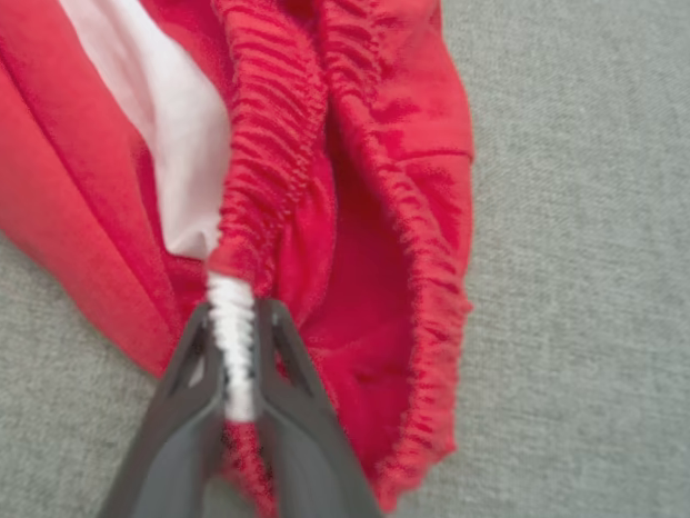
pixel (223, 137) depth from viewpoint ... 4 in.
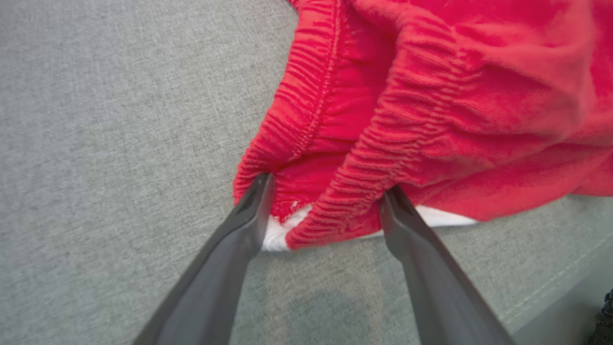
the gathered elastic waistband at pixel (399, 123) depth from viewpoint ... 3 in.
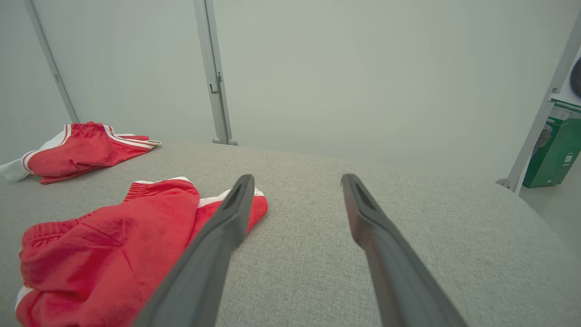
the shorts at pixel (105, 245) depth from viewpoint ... 7 in.
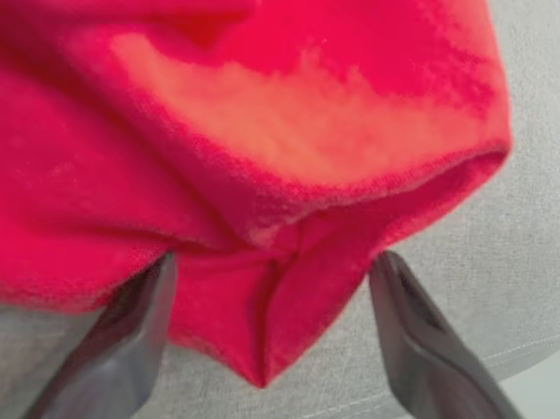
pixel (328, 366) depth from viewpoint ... 6 in.
